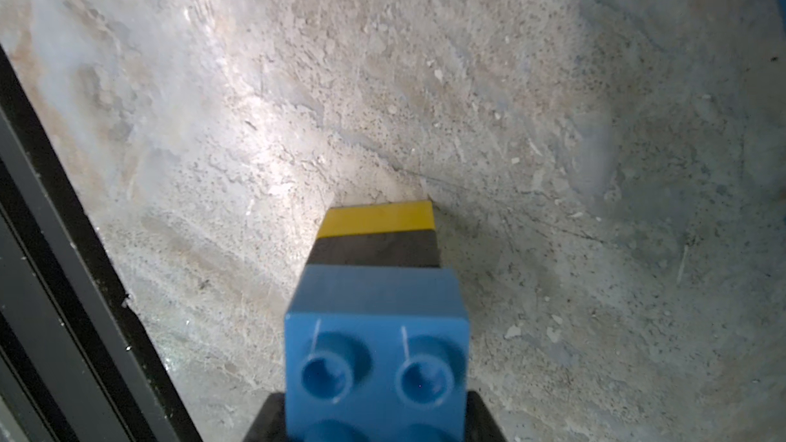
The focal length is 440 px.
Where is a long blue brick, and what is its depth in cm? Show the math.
Location: (378, 330)
Edge pixels: (286, 411), (464, 411)
Span in pixels = 464 - 286 = 178 px
Physical span ~ 3.3 cm
Distance from the camera = focal length * physical span / span in pixels = 440 * 3.3 / 178 = 8.2 cm
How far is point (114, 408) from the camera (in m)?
0.161
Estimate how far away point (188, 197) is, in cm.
13.4
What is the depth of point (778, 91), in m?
0.115
